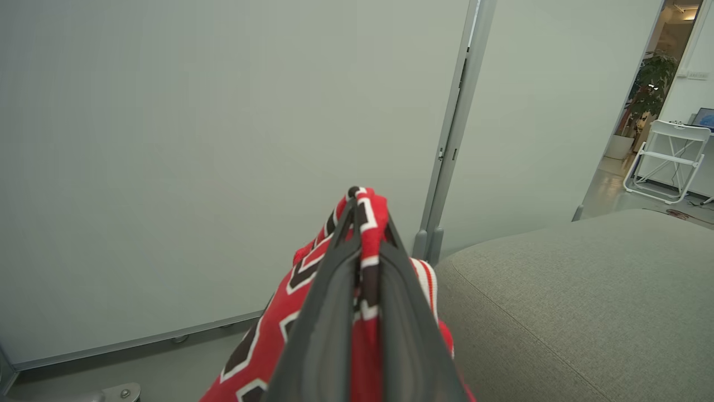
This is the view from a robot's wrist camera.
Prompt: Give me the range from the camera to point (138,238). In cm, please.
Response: 48.7 cm

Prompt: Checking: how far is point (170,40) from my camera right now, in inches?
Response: 15.8 in

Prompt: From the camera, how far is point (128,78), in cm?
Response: 39.5 cm

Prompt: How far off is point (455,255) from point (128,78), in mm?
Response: 659 mm

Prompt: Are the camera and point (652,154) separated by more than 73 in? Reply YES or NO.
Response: YES

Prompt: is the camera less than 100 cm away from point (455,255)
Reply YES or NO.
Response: YES

